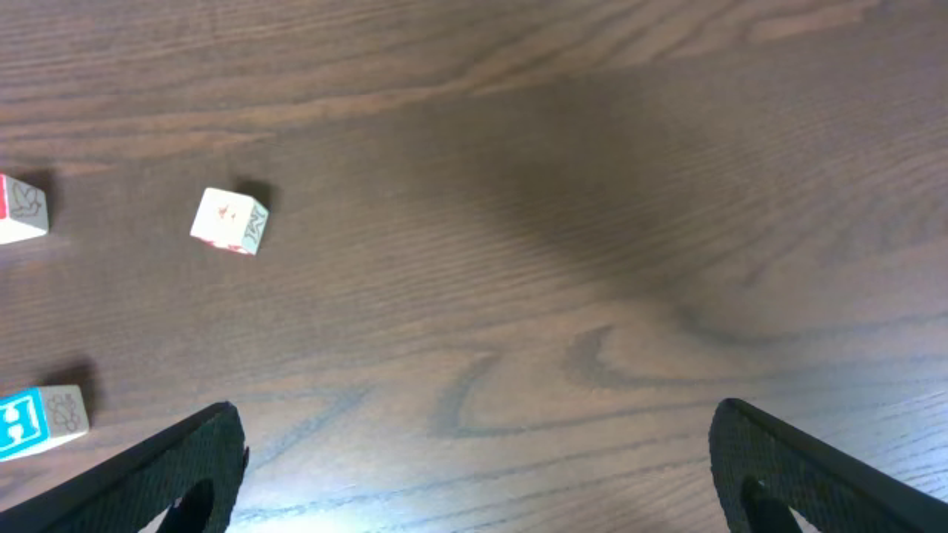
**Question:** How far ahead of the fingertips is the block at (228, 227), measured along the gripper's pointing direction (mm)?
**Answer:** 193 millimeters

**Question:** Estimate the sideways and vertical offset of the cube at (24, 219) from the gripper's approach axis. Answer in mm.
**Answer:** left: 267 millimeters, down: 23 millimeters

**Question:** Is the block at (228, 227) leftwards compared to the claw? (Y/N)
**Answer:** Y

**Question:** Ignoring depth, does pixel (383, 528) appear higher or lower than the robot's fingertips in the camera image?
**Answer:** lower

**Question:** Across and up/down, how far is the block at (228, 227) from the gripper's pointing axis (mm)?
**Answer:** left: 144 millimeters, down: 26 millimeters

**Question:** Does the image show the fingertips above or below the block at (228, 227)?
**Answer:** below

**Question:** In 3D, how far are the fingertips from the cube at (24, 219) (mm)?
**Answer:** 332 millimeters

